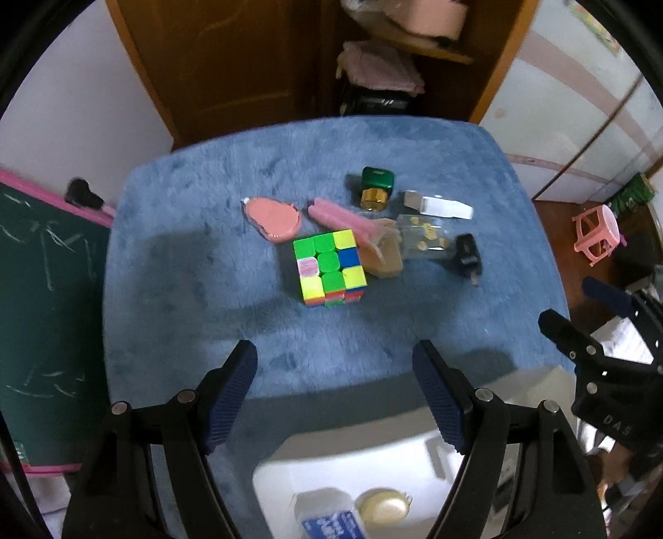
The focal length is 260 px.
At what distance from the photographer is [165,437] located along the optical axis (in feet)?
0.167

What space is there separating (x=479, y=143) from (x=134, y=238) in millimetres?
551

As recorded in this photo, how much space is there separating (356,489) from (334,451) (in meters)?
0.114

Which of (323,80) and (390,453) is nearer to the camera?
(390,453)

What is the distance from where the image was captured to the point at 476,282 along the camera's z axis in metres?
0.254

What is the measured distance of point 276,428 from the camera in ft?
0.717

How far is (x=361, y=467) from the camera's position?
0.677 feet

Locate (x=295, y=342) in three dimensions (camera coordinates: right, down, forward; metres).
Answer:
(-0.037, 0.064, 0.244)

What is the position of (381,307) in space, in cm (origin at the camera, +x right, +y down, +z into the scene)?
(5.0, 3.1, 25.6)

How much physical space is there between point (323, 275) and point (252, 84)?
1196mm

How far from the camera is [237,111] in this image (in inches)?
40.86

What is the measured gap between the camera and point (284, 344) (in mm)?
243

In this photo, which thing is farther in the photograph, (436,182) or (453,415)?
(436,182)

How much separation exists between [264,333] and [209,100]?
1265 mm

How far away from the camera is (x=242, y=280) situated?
26.0 cm

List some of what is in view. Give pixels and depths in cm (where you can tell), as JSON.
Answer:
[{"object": "white tray", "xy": [332, 456], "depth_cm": 13.9}, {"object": "round gold compact", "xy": [383, 508]}, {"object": "green chalkboard", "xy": [37, 299]}, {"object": "colourful puzzle cube", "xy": [330, 268], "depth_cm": 21.2}, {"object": "beige block", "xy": [386, 251]}, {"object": "blue-labelled box", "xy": [332, 523]}]

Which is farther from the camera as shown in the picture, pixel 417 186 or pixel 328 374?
pixel 417 186

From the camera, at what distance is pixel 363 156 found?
0.311 meters
